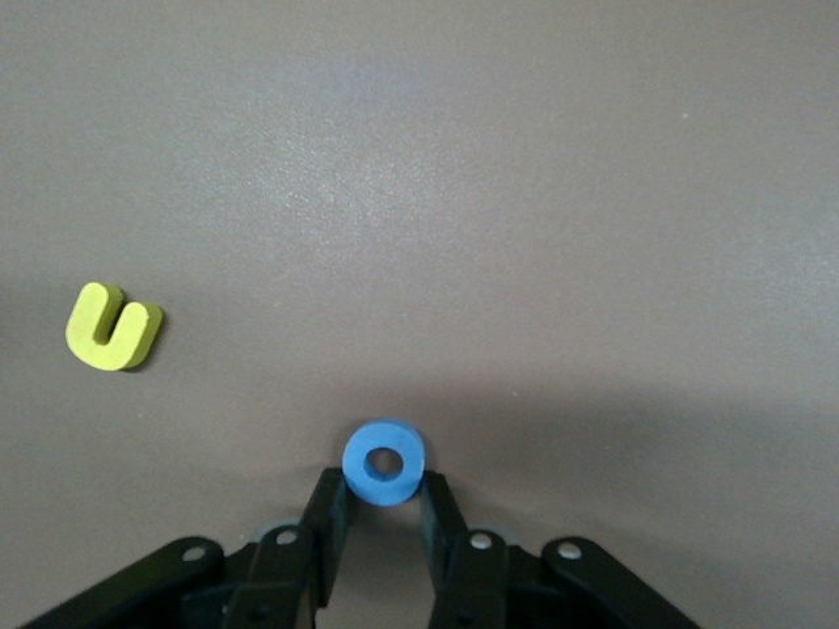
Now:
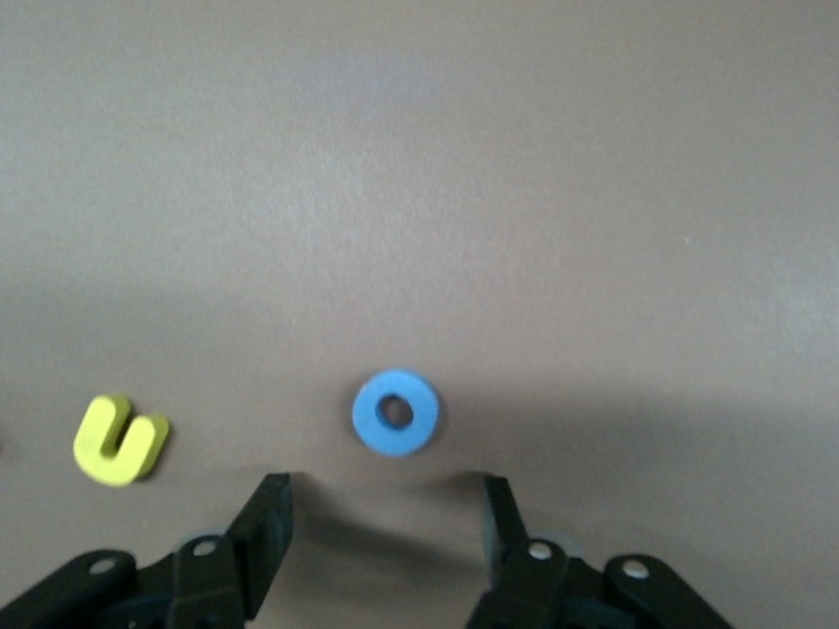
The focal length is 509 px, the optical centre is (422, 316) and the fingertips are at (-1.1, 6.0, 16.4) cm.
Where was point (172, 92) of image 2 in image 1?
out of view
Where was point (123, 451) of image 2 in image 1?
[116, 337]
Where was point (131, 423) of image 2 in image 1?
[124, 309]
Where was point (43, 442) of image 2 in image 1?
[35, 329]
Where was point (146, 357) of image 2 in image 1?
[137, 247]
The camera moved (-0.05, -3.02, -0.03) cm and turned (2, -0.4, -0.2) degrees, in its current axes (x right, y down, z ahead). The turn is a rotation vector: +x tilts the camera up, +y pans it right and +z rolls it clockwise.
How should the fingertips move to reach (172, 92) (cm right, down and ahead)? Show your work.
Match in image 1: out of view, so can't triangulate
Depth ≈ 16.3 cm
Right of the camera ≈ -8.1 cm
Down from the camera ≈ -7.3 cm
From the fingertips = (right, down, depth) - fingertips = (-8.1, -7.3, 16.3) - (-1.1, 6.0, 16.4) = (-7.0, -13.3, -0.1) cm
Between the fingers? no
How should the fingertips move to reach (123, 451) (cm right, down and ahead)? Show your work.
Match in image 1: (116, 337)
Lens distortion: small
With the camera's turn undone = (116, 337) rotated by (-2, 0.4, 0.2) degrees = (120, 354)
Disparity in y = 354 - 451 = -97 px
Pixels from centre = 354 - 316 = 38 px
Depth = (focal length · move down - pixels from centre · move ahead) / disparity = (509 · (-3.02) - 38 · (-0.03)) / (-97) = (-1537.18 - (-1.14)) / (-97) = -1536.04 / (-97) = 15.8 cm
Right of the camera = (x - centre x) · depth / focal length = (123 - 422) · 15.8 / 509 = -9.3 cm
Down from the camera = (y - centre y) · depth / focal length = (451 - 316) · 15.8 / 509 = 4.2 cm
From the fingertips = (right, down, depth) - fingertips = (-9.3, 4.2, 15.8) - (-1.1, 6.0, 16.4) = (-8.2, -1.8, -0.6) cm
Between the fingers? no
